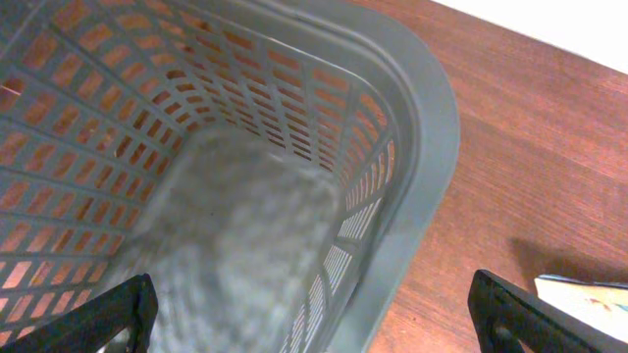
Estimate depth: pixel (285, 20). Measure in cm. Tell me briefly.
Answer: The z-distance from the camera to pixel (285, 20) is 17.1 cm.
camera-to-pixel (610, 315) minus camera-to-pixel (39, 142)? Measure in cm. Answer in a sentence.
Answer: The difference in camera distance, pixel (610, 315) minus pixel (39, 142), is 11.2 cm.
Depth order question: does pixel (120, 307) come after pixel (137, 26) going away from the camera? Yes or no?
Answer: No.
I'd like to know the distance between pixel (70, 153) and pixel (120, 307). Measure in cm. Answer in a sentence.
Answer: The vector from pixel (70, 153) to pixel (120, 307) has a length of 27.6 cm.
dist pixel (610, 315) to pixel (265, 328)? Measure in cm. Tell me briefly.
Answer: From pixel (610, 315) to pixel (265, 328) it is 39.0 cm.
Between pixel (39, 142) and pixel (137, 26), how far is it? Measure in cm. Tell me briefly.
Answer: Between pixel (137, 26) and pixel (39, 142), the distance is 11.9 cm.
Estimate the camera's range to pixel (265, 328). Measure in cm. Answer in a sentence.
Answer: As far as I can tell, pixel (265, 328) is 37.1 cm from the camera.
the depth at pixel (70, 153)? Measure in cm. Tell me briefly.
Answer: Looking through the camera, pixel (70, 153) is about 28.8 cm away.
